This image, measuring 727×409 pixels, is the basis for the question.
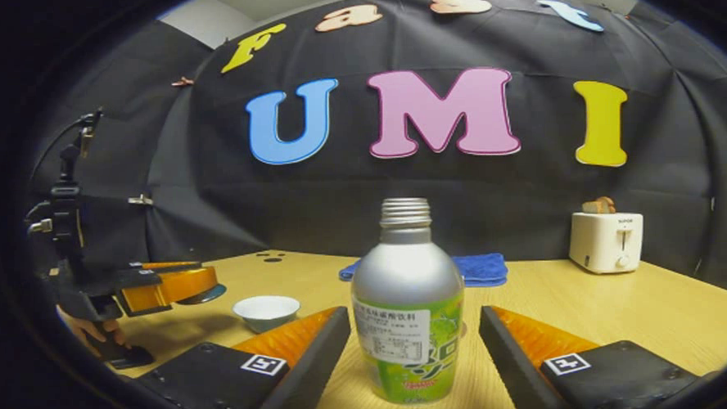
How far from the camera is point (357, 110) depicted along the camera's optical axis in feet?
2.178

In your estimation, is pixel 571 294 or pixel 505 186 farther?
pixel 505 186

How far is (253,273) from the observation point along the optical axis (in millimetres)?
614

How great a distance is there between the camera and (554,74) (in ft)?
1.468

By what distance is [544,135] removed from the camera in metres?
0.490

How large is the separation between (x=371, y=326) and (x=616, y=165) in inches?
27.43

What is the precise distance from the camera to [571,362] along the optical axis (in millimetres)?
52

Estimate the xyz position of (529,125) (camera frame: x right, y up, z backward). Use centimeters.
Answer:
(38.6, 22.6, -50.3)

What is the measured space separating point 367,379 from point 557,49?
872mm

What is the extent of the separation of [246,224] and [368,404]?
81.4 cm

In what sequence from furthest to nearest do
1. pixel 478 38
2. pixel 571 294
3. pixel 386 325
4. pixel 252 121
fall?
pixel 252 121 → pixel 478 38 → pixel 571 294 → pixel 386 325

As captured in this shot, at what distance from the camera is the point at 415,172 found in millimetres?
637

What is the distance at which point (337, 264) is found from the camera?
680 millimetres

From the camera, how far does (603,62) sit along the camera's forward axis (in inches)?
14.37

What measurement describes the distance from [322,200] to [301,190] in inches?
3.00

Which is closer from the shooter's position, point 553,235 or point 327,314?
point 327,314

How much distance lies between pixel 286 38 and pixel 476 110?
69.8cm

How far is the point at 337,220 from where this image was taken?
28.99 inches

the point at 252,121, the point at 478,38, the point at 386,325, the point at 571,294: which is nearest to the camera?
the point at 386,325

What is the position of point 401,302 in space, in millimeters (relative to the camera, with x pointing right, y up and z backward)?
(17, -54, -117)

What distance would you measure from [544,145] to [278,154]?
72.1 centimetres

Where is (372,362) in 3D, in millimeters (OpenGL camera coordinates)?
(1, -116, -140)

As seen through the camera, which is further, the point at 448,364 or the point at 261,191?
the point at 261,191
